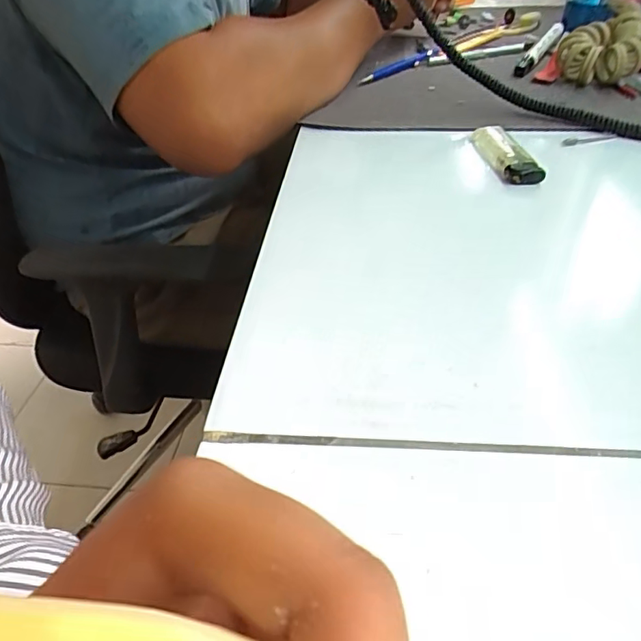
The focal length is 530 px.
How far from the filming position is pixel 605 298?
138.6cm

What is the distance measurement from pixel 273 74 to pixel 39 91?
29.5 centimetres

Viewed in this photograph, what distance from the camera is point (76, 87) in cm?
51.4

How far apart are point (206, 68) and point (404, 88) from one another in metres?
0.204

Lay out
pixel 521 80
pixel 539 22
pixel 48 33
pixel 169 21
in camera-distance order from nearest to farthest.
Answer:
pixel 169 21 → pixel 48 33 → pixel 521 80 → pixel 539 22

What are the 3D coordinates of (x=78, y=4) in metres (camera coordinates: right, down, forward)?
(-0.172, -0.226, 0.376)

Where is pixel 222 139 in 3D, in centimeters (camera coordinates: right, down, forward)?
(-7.7, -14.2, 41.5)

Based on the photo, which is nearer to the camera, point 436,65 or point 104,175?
point 436,65

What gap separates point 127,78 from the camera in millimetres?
396

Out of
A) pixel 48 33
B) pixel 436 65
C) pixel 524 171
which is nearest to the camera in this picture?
pixel 524 171

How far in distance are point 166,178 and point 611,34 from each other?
479 millimetres

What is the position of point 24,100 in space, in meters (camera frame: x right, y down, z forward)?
(-0.304, -0.227, 0.543)

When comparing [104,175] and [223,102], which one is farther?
[104,175]

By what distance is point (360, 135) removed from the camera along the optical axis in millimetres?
463

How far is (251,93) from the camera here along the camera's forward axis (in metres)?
0.382

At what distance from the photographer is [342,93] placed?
18.92 inches

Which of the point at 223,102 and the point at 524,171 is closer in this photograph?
the point at 524,171

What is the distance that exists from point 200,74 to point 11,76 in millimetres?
270

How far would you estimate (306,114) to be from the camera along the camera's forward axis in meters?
0.443

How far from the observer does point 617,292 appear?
1385 millimetres

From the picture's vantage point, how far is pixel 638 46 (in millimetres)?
456

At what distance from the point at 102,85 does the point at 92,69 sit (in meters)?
0.014

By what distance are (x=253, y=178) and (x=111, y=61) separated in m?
0.284
